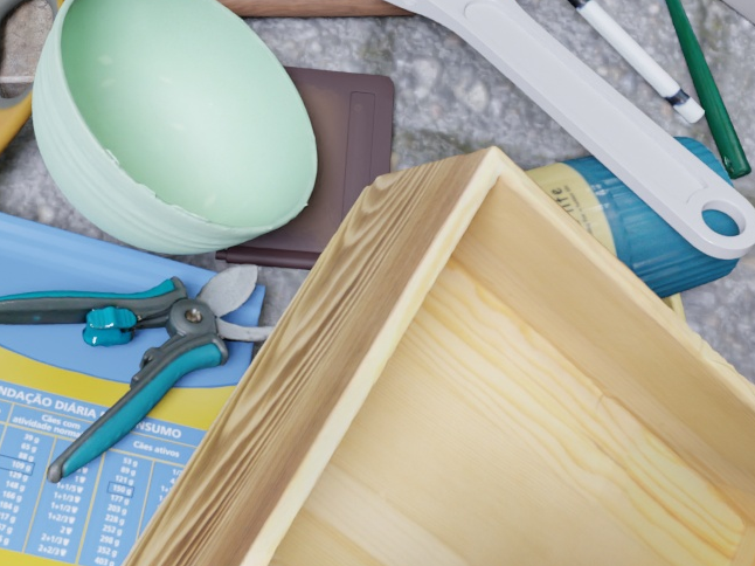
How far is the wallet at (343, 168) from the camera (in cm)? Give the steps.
Endpoints: (356, 72), (282, 267)
Real size ≈ 11.5 cm
Apparent size = sqrt((356 - 282)^2 + (267 - 72)^2) = 209 px
Focal length ≈ 1070 px
Depth = focal length * real size / apparent size = 1070 * 11.5 / 209 = 58.9 cm
